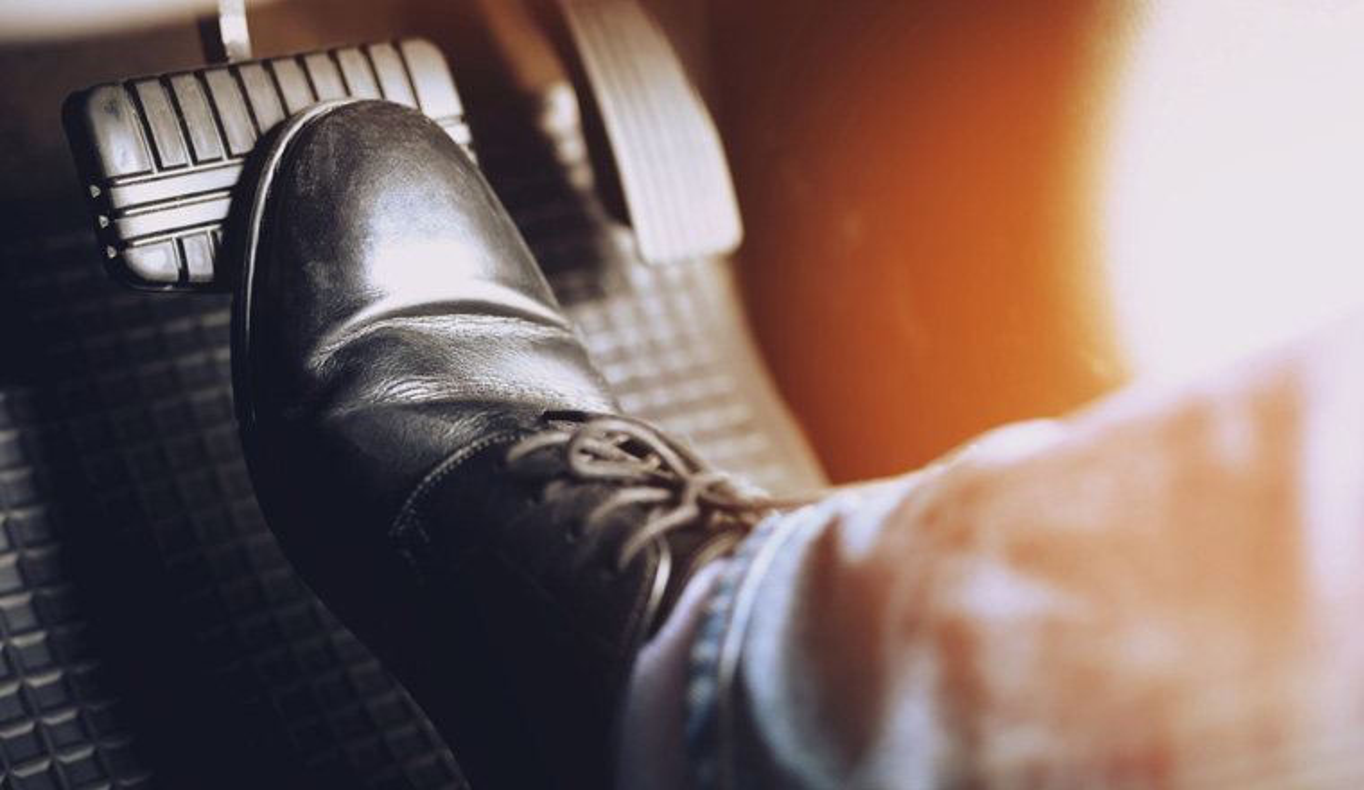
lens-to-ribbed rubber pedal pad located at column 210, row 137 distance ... 524 millimetres.
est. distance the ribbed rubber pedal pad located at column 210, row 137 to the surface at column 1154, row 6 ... 296 millimetres.
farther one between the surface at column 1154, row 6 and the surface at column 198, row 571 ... The surface at column 198, row 571.
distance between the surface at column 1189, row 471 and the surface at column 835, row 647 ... 87 millimetres.
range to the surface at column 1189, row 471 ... 340 millimetres.
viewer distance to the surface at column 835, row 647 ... 371 millimetres.
